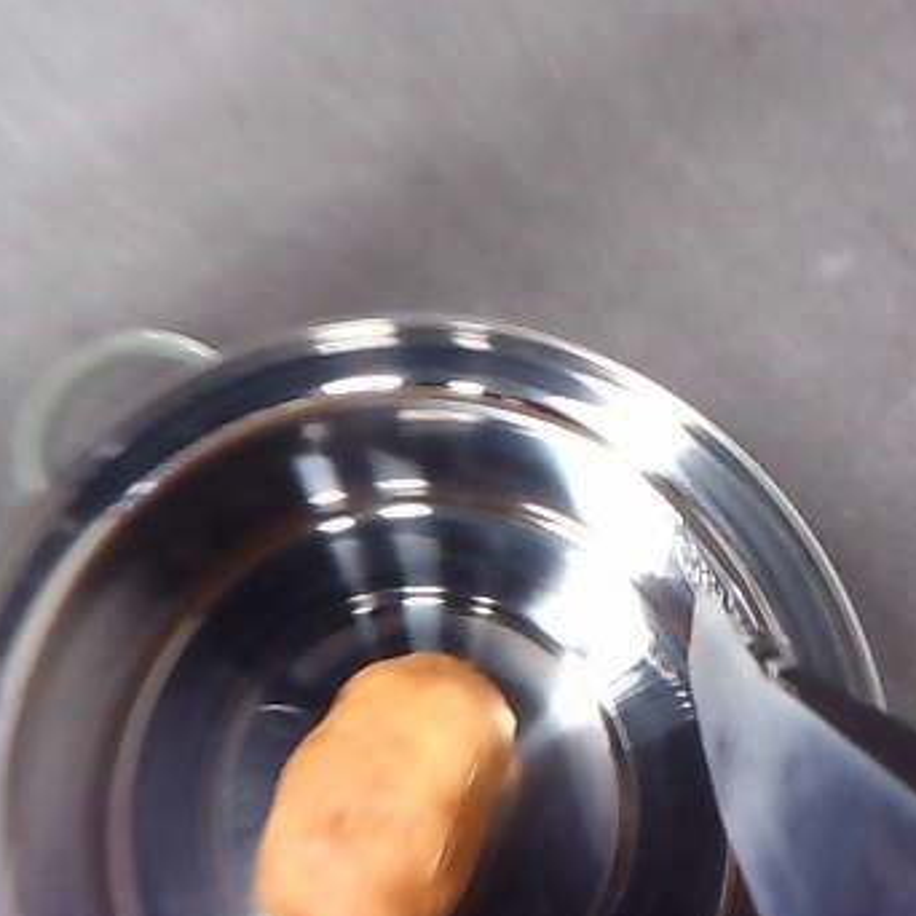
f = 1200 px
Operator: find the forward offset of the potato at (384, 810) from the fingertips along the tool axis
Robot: approximately 13.9 centimeters
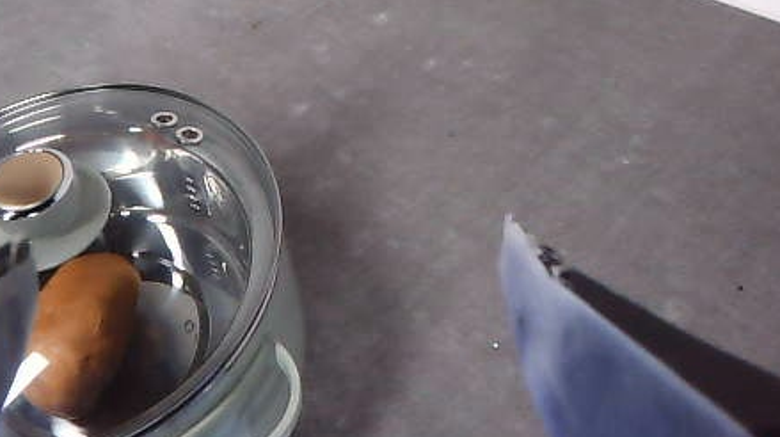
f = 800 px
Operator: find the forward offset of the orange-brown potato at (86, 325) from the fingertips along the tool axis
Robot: approximately 24.7 centimeters
